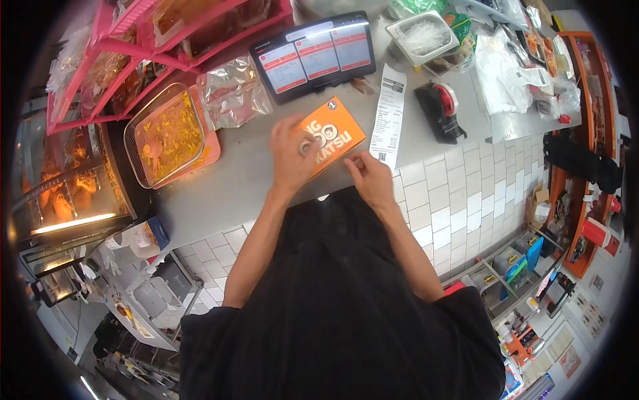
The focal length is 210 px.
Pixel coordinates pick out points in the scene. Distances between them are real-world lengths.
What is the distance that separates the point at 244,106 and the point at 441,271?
1.939 m

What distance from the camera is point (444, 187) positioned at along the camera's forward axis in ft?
4.922

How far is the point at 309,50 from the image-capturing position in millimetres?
346

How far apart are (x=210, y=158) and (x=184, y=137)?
0.328ft

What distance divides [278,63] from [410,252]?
467 mm

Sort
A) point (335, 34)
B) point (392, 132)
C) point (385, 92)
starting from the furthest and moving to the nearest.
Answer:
point (392, 132), point (385, 92), point (335, 34)

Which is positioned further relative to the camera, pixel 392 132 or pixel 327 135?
pixel 392 132

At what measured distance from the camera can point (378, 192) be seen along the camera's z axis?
382 mm

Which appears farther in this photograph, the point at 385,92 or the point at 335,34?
the point at 385,92

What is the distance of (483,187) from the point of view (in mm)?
1474

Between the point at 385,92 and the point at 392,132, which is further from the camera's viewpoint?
the point at 392,132

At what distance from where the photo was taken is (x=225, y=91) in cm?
41.4

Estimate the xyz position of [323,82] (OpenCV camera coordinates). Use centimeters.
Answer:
(-0.2, -26.0, 42.1)

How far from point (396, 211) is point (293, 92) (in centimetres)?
34.6

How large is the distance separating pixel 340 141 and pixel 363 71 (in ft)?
0.612

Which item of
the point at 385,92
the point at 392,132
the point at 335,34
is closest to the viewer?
the point at 335,34

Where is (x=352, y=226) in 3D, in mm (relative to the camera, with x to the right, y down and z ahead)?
(58, 64, 420)

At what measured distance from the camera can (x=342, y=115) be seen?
40.3 centimetres

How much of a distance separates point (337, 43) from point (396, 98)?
0.194 meters

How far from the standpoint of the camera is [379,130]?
0.468 meters

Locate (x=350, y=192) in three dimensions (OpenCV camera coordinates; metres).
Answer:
(0.068, -0.007, 0.531)

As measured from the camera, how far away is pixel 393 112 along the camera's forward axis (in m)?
0.457

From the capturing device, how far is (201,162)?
0.469m
